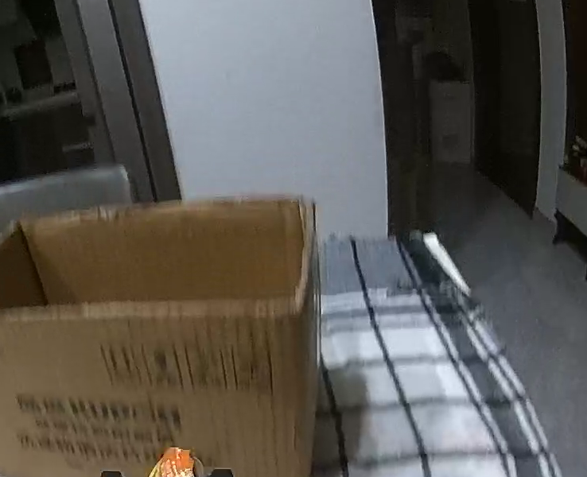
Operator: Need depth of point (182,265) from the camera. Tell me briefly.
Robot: 35 cm from the camera.
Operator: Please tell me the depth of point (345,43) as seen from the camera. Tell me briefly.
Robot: Estimated at 124 cm.
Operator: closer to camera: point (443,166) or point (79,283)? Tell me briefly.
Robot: Closer: point (79,283)
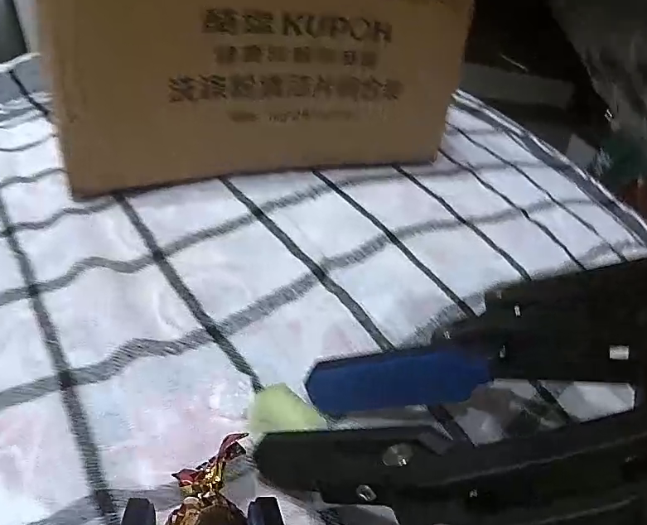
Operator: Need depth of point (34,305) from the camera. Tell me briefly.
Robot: 18 cm from the camera.
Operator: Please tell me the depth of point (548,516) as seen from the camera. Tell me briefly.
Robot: Estimated at 8 cm.
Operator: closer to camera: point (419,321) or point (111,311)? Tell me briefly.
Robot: Closer: point (111,311)
